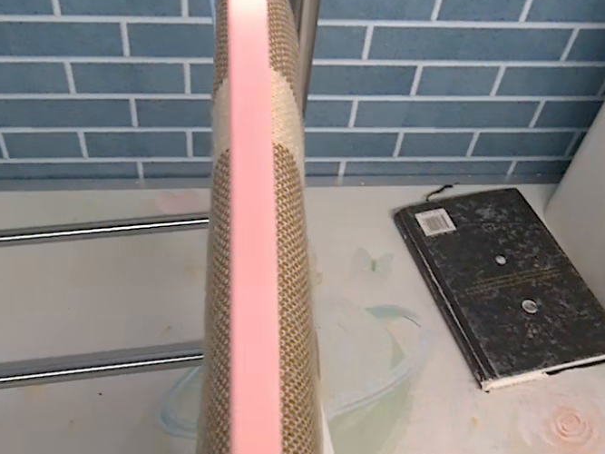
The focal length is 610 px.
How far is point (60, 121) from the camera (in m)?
0.692
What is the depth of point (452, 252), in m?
0.638
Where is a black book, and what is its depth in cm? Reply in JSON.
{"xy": [528, 323], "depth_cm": 59.0}
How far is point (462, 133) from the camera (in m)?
0.738
